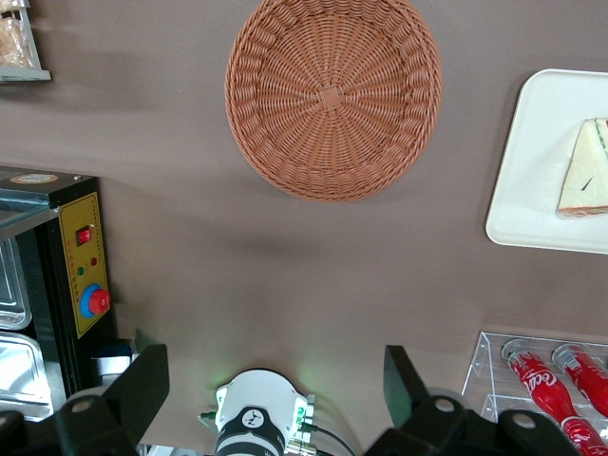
Measured from the camera, the control box at 81,252 is 59.1 centimetres away.
Given the point at 547,86 and the point at 204,342, the farther one from the lens is the point at 204,342.
Between the point at 579,442 and the point at 192,394, the more distant from the lens is the point at 192,394.
The photo places the point at 152,81 at a depth of 56.0 centimetres.
Looking through the camera, the point at 308,119 is about 55.3 centimetres away.
Measured from the camera, the point at 249,108 is 54.1 centimetres away.
